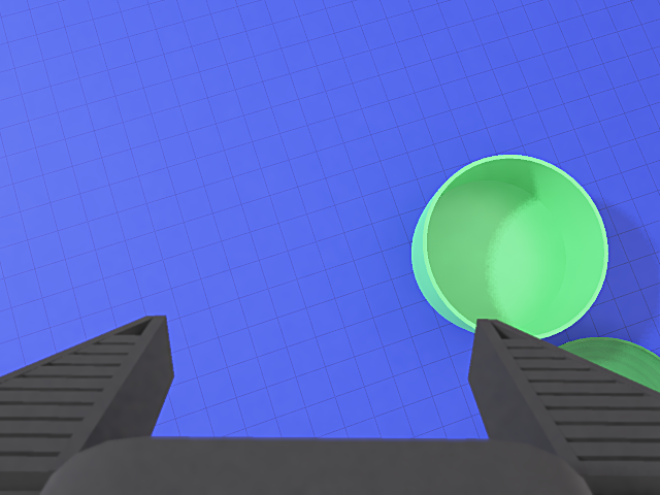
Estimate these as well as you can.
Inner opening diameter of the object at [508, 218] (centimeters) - 12.2 cm
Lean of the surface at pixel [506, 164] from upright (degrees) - 1°
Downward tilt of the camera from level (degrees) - 81°
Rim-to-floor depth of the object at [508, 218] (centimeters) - 4.6 cm
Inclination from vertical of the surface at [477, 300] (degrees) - 90°
